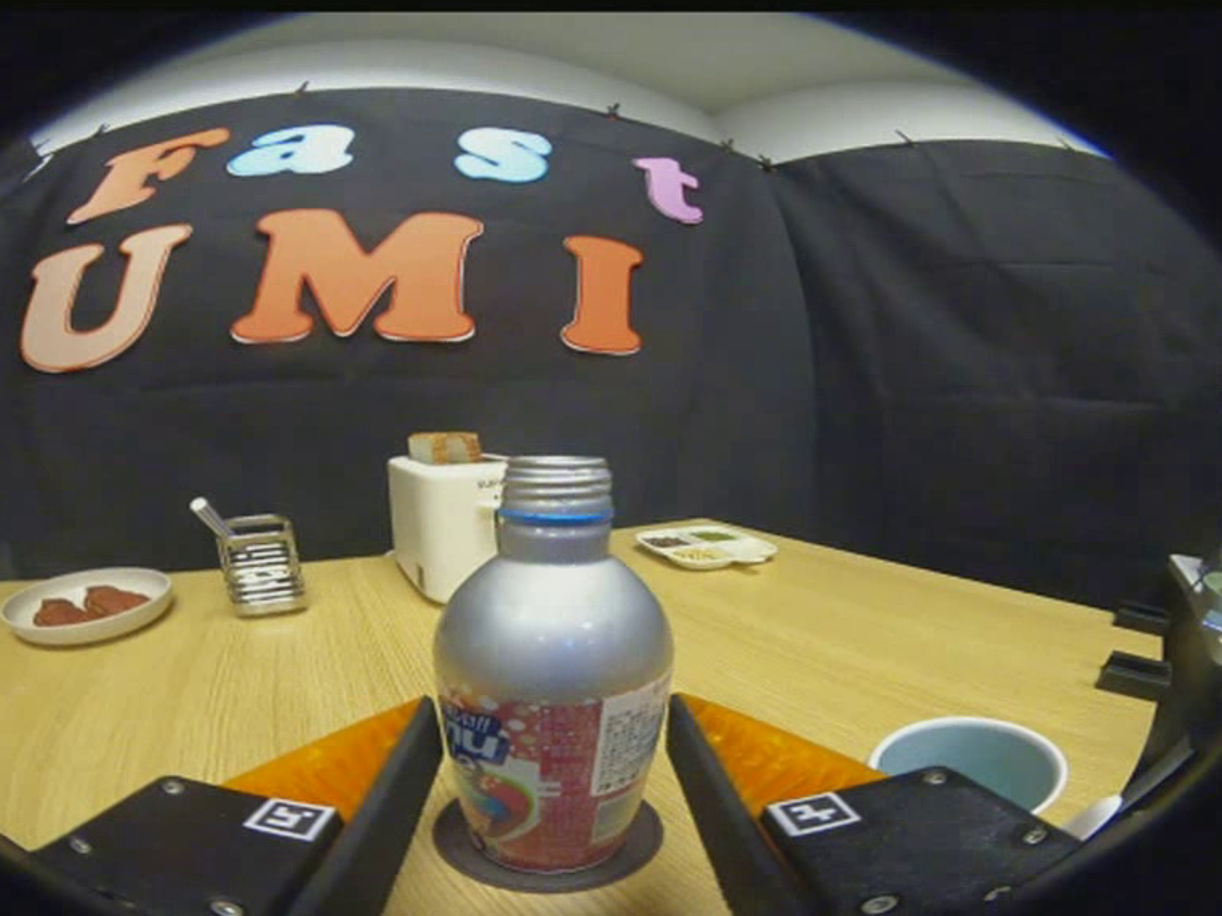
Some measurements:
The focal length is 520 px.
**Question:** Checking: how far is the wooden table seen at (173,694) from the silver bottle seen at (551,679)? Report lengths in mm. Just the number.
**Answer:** 286

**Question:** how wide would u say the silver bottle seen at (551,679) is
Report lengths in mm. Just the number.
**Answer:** 60

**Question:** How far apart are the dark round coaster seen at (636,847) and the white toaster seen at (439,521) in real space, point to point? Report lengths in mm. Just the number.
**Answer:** 355

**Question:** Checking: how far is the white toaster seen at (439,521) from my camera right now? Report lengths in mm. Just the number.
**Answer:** 461

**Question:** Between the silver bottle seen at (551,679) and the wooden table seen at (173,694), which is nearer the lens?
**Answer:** silver bottle

